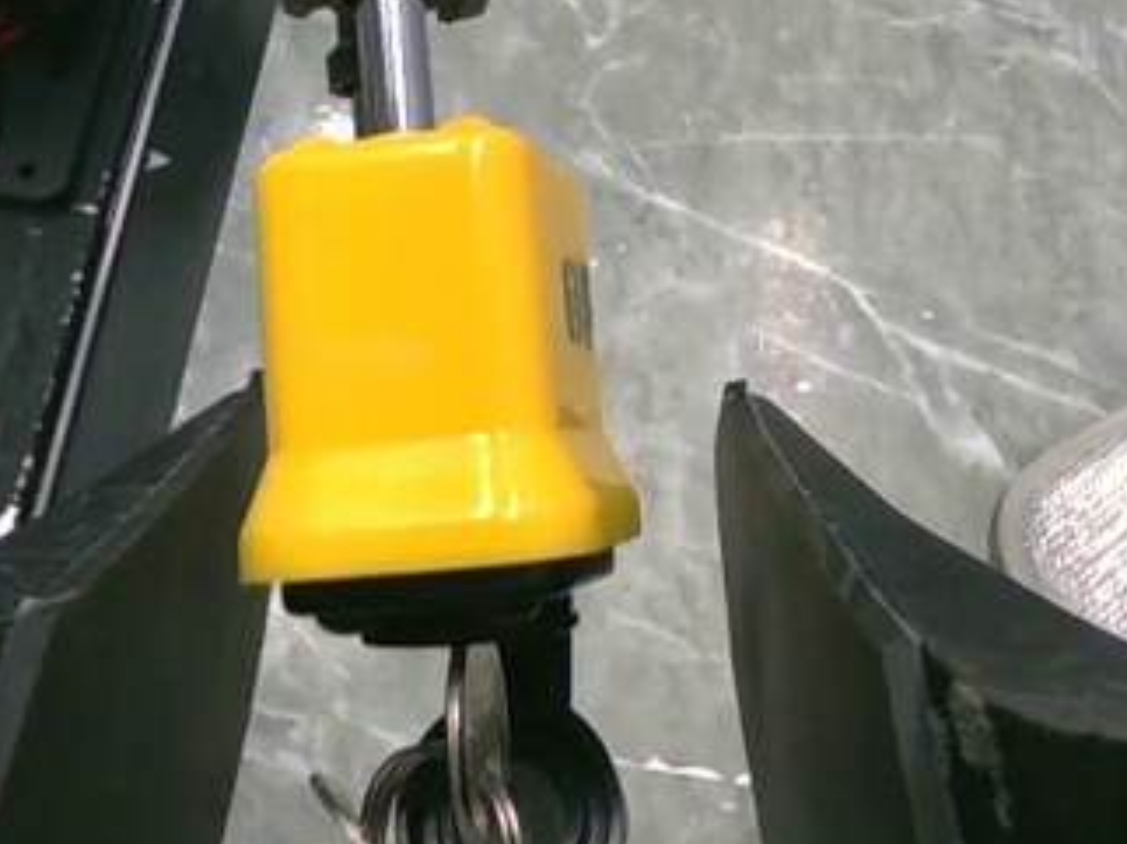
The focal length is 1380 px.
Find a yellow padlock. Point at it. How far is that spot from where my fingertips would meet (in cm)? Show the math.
Where the fingertips would meet: pixel (494, 429), depth ≈ 14.9 cm
Yellow padlock: pixel (428, 327), depth ≈ 10.4 cm
Forward = object depth − fingertip depth = 10.4 − 14.9 = -4.5 cm
Right of the fingertips ≈ -0.3 cm
Down from the fingertips ≈ -1.3 cm
Distance = √(forward² + right² + down²) = √((-4.5)² + (-0.3)² + (-1.3)²) = 4.7 cm
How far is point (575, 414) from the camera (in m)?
0.112
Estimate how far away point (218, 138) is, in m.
0.496
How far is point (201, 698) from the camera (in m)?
0.114
